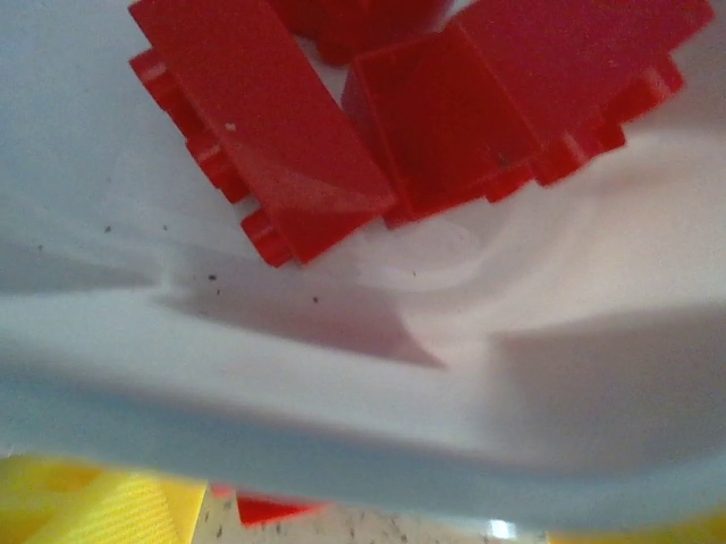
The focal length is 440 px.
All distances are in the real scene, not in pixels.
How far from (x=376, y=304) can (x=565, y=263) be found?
1.98 inches

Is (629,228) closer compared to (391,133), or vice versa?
(391,133)

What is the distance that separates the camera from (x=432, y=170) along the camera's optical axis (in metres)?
0.075

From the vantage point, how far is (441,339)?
0.106 meters

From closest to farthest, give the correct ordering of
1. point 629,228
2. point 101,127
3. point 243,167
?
point 243,167
point 101,127
point 629,228

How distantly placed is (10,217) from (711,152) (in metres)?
0.171

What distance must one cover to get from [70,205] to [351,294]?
0.207 feet

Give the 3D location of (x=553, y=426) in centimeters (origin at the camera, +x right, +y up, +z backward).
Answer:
(3.7, -3.0, -8.6)

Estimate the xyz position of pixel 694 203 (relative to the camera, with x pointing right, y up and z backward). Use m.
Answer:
(0.089, 0.018, -0.117)

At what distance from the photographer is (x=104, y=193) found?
93 mm

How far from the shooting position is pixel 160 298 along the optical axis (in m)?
0.097

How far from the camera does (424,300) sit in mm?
106

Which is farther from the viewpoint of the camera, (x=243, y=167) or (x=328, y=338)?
(x=328, y=338)

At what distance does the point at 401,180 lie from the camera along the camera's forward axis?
0.078m

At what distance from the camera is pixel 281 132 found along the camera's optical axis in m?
0.069

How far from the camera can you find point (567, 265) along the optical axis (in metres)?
0.113

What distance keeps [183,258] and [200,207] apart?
1.2cm

